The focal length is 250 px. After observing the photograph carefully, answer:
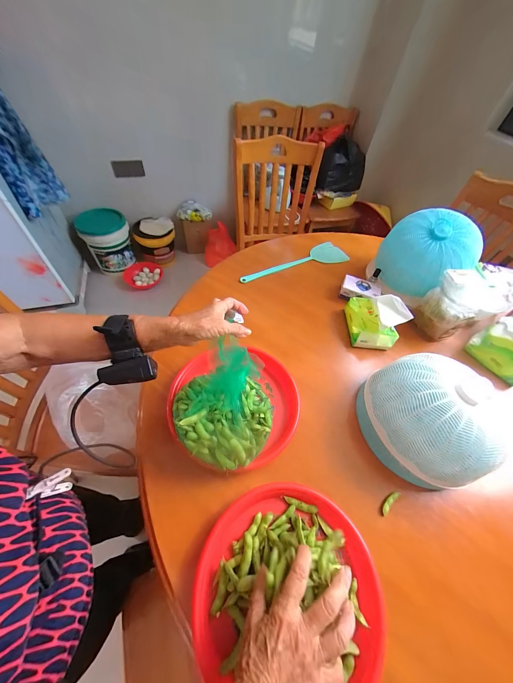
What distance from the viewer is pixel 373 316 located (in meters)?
0.607

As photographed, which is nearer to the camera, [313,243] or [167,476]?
[167,476]

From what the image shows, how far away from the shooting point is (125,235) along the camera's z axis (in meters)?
1.623

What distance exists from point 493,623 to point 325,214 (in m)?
1.882

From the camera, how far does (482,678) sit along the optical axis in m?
0.329

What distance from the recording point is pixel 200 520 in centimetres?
41.3

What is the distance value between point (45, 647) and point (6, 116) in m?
1.492

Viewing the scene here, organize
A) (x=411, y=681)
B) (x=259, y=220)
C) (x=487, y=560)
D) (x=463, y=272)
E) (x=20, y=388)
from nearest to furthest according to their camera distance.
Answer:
(x=411, y=681) < (x=487, y=560) < (x=463, y=272) < (x=20, y=388) < (x=259, y=220)

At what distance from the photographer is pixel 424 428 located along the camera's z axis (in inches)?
16.30

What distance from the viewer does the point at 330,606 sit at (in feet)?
0.895

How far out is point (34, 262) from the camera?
1150mm

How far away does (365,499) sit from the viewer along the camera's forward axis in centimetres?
45.1

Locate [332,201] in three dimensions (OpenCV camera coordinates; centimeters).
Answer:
(52.8, -96.7, 171.4)

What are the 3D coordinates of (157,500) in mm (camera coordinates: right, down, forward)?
(-174, 281, 437)

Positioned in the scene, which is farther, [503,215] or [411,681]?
[503,215]

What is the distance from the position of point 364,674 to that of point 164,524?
32.9 cm

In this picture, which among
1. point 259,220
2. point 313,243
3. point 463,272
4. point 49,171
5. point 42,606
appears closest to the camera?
point 42,606

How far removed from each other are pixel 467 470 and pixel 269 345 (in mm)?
429

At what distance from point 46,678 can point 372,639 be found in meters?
0.391

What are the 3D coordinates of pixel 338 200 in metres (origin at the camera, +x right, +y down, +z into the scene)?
(0.569, -0.982, 1.730)

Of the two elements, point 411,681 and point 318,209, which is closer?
point 411,681

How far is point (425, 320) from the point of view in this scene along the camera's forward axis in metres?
0.653

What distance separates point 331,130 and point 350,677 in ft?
7.180
